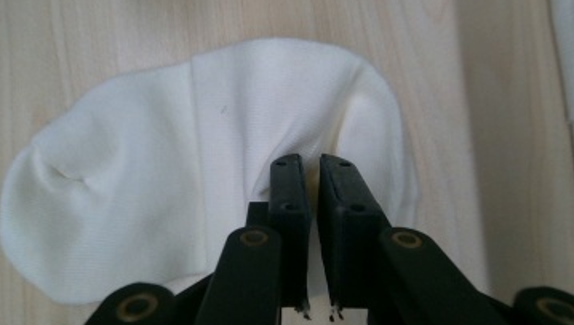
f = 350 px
What's the distance to the soft white sock seen at 176,164 from the camera position? -> It's 13.8 centimetres away.
Could you work out the distance between the spot at pixel 107,194 and the spot at pixel 165,232? -> Roughly 2.8 centimetres.
Distance of the spot at pixel 107,194 from the lens? -> About 13.8 centimetres from the camera.
